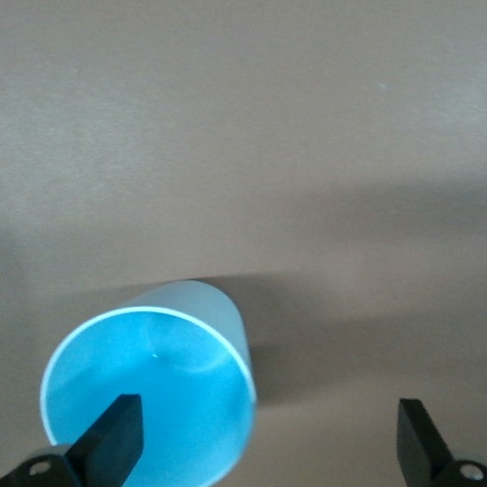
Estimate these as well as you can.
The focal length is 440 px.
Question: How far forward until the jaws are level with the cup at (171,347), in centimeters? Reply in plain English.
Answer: To be level with the cup at (171,347), the gripper must still advance 7.5 cm.

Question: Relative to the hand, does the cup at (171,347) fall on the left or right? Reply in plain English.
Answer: To center on the cup at (171,347), the arm must translate left.

